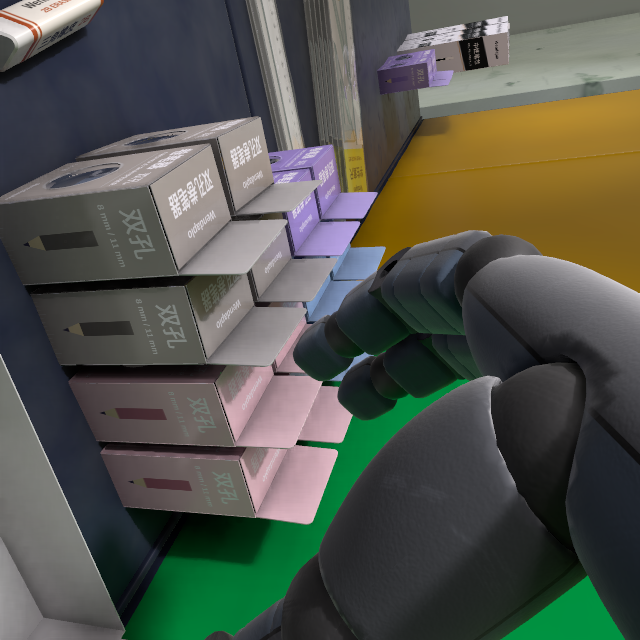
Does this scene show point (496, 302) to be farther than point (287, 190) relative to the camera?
No

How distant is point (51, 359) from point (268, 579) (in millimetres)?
154

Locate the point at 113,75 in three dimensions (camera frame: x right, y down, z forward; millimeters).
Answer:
(-108, -128, 313)

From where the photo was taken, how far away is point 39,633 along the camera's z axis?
0.250 meters

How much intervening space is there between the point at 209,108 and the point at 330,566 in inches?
15.07

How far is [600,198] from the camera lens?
0.692 metres

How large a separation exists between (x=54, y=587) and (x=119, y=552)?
0.210ft

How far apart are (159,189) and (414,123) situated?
1.097 meters

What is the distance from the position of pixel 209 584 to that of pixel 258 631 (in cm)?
24.3

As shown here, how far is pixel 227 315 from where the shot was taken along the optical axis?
264mm

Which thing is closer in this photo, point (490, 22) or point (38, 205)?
point (38, 205)

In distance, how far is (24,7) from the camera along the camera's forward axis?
0.248 metres

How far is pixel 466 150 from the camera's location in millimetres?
1000

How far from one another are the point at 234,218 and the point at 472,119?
1.030 meters

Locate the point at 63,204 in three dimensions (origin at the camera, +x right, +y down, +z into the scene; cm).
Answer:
(-9.7, -4.3, 22.5)

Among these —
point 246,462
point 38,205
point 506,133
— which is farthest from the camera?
point 506,133

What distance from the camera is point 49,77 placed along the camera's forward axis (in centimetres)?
27.0

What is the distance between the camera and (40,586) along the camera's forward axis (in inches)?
9.68

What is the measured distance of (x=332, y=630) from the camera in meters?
0.078

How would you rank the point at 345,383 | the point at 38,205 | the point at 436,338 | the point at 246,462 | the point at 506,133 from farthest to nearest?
the point at 506,133
the point at 246,462
the point at 38,205
the point at 345,383
the point at 436,338

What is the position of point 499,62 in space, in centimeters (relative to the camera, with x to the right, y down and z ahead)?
(31.0, -44.5, 103.2)

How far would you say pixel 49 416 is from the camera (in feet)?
0.866

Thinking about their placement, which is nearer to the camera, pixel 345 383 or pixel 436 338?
pixel 436 338
